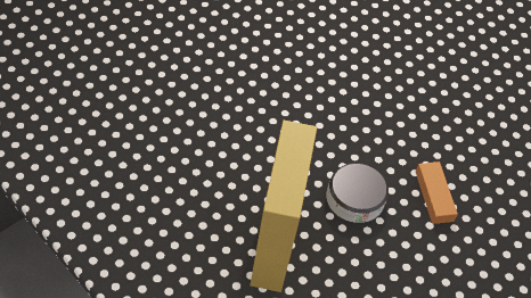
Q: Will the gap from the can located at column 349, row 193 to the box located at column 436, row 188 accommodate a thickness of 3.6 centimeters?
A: yes
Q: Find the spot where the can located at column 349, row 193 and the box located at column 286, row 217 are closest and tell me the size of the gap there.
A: about 4.5 centimeters
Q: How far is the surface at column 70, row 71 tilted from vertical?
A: about 90 degrees
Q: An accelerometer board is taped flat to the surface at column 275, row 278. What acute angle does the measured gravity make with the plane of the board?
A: about 0 degrees
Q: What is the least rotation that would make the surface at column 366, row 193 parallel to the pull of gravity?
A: about 90 degrees
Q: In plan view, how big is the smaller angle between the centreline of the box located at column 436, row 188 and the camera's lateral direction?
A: about 80 degrees
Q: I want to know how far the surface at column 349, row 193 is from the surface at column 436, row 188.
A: about 13.4 centimeters
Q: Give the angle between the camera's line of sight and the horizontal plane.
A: about 53 degrees
